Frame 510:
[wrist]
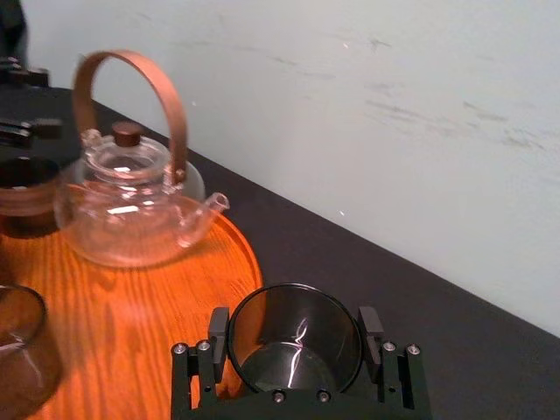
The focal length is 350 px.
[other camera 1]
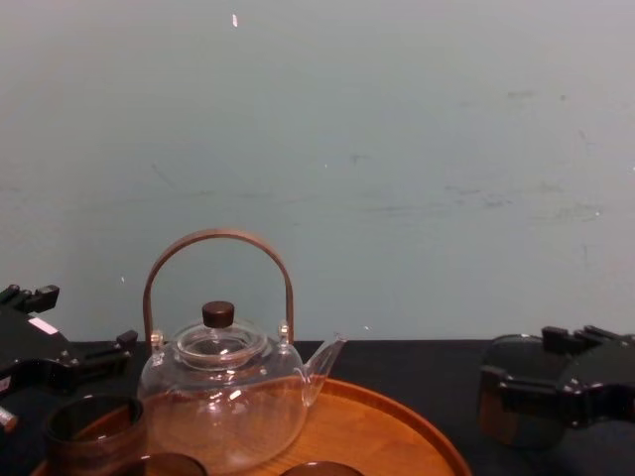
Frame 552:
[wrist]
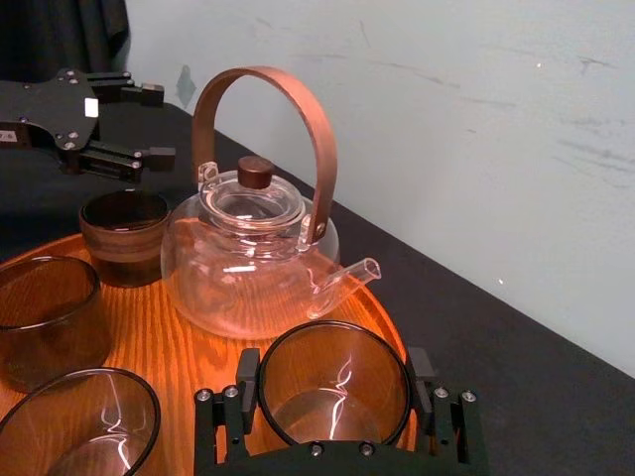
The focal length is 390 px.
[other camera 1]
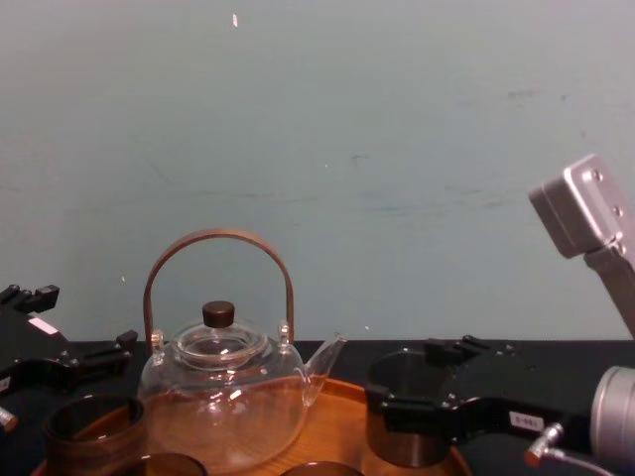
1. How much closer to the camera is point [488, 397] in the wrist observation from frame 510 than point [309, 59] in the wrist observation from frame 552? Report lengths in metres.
0.22
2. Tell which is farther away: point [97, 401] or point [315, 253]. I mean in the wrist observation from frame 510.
point [315, 253]
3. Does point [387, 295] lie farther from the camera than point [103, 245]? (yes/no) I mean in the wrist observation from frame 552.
Yes.
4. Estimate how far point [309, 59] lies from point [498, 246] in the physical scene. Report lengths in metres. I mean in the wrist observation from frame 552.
0.32
